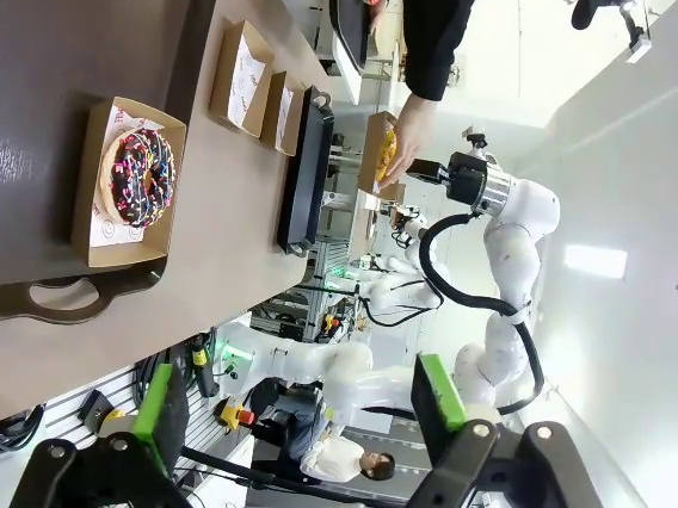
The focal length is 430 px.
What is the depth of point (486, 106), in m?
4.230
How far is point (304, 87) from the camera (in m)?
0.957
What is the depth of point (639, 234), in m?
2.023
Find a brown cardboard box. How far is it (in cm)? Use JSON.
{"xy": [281, 81], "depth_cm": 72.9}
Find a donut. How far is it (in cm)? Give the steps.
Pixel: (137, 173)
Endpoints: (137, 129), (137, 227)
Span in pixels = 227 − 129 = 98 px
True span ≈ 9.0 cm
Depth = focal length × true span / span in pixels = 430 × 9.0 / 98 = 39.5 cm
